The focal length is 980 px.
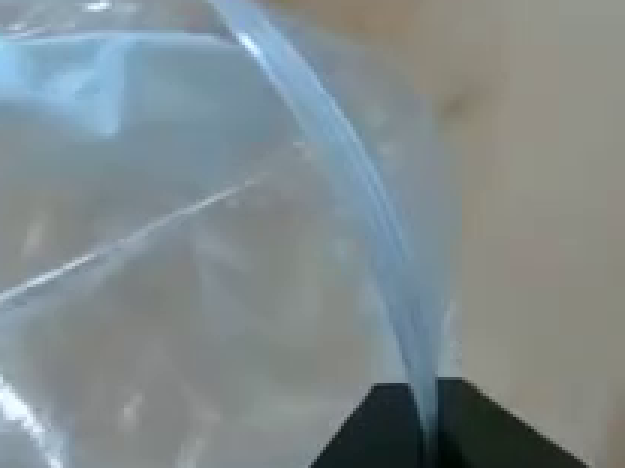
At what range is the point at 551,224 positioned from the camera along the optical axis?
24.6 cm

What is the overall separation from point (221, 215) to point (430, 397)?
0.156 m

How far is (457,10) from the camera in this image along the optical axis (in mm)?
245

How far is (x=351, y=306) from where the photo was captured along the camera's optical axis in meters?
0.251

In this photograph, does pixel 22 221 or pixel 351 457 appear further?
pixel 22 221

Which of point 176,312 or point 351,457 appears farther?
point 176,312

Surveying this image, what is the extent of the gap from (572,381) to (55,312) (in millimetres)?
134

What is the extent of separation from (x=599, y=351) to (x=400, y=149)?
0.072 m

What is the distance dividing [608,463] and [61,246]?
0.152 metres

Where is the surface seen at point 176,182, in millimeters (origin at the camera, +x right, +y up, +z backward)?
(-35, 13, -251)

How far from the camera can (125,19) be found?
0.247 m

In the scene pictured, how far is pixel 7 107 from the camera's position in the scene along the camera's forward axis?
24.9 centimetres

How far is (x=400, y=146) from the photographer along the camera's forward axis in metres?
0.247

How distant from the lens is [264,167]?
0.816 feet

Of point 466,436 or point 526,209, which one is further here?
point 526,209

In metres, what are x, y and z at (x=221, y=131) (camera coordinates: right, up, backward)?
(-0.023, 0.026, -0.247)

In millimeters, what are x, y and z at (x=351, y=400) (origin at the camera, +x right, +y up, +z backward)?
(10, -43, -252)

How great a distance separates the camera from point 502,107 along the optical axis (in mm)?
245

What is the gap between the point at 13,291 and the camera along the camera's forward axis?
0.255m

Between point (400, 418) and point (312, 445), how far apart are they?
16.5 centimetres

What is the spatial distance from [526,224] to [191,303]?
0.289 feet
